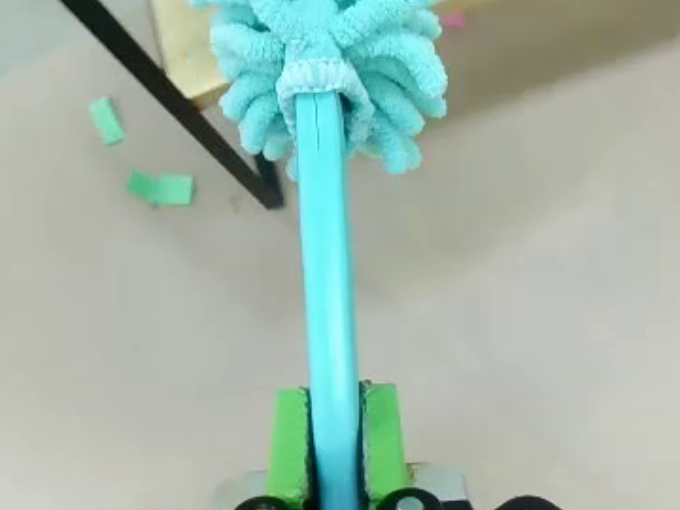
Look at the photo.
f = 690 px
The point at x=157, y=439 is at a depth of 42.5 cm.
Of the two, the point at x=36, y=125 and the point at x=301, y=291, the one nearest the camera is the point at x=301, y=291.
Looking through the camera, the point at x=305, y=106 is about 13.7 cm away.
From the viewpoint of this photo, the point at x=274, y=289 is 43.2 cm away.
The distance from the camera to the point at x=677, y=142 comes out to 40.2 cm.
